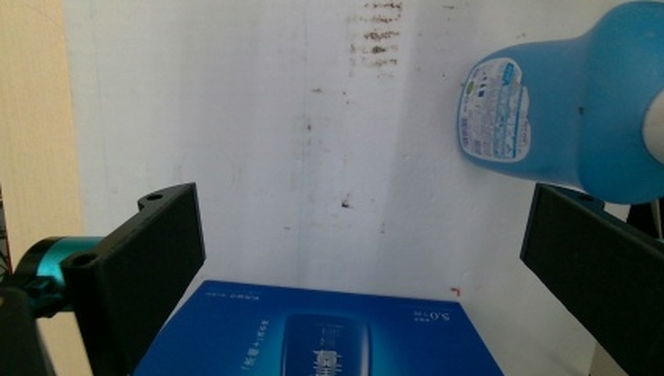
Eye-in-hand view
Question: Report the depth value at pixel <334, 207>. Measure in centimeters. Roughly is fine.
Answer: About 31 cm.

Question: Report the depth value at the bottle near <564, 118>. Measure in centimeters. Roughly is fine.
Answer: About 15 cm.

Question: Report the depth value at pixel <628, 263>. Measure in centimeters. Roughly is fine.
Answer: About 7 cm.

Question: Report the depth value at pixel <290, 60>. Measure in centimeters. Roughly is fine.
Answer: About 29 cm.

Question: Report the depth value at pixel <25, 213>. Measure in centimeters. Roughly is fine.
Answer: About 34 cm.

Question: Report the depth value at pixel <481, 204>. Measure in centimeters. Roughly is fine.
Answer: About 31 cm.

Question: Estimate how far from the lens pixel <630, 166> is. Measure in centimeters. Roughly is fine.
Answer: Depth: 13 cm.

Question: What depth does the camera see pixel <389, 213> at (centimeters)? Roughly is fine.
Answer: Its depth is about 31 cm.

